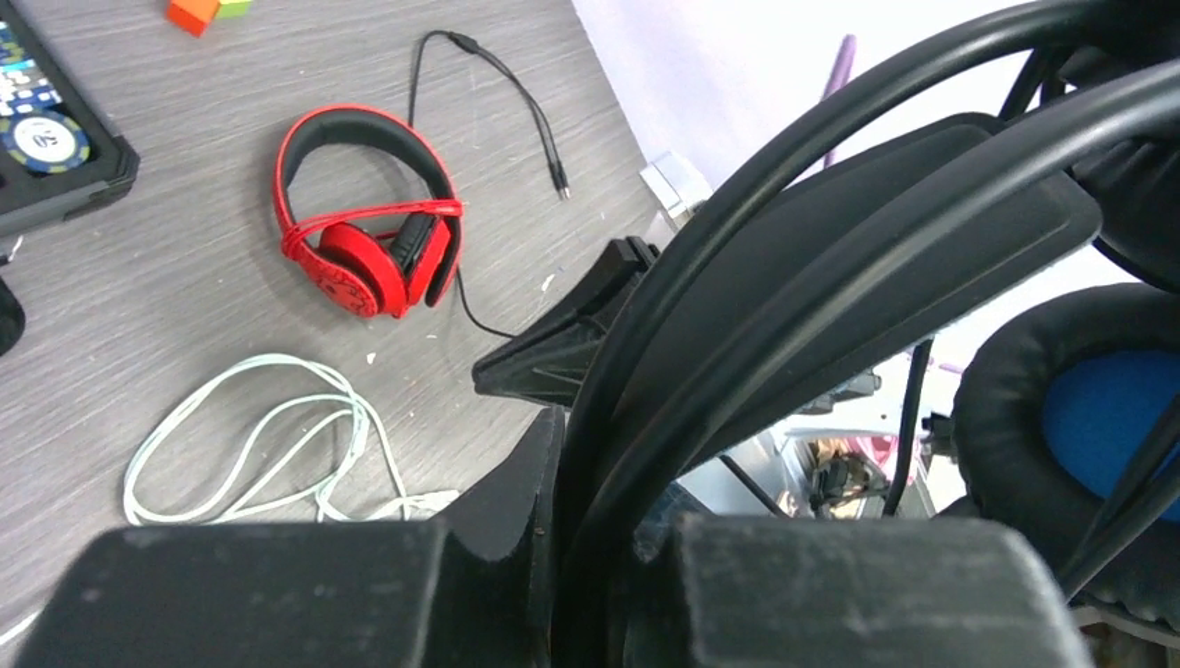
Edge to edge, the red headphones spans fifteen centimetres.
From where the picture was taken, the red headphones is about forty-six centimetres away.
